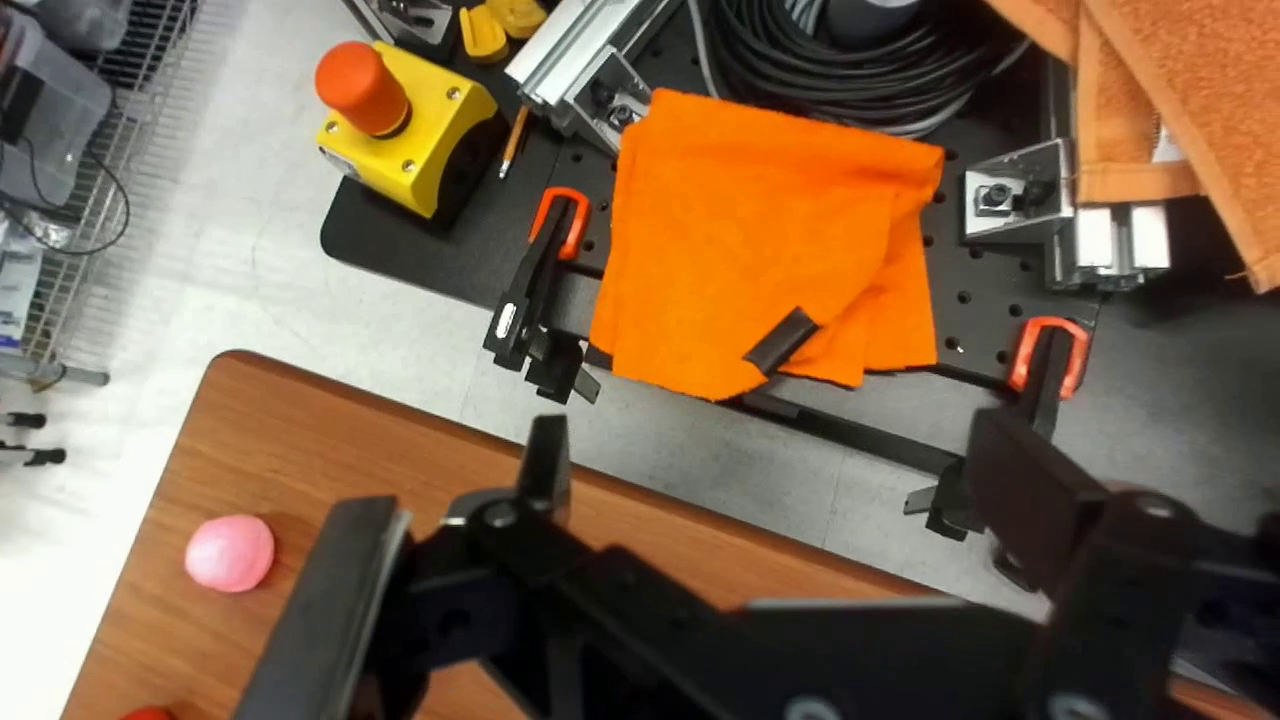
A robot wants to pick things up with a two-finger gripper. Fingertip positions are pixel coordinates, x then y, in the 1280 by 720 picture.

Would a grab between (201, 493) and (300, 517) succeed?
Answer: No

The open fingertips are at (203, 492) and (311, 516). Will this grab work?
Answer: No

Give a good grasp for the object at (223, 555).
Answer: [[244, 607], [248, 498]]

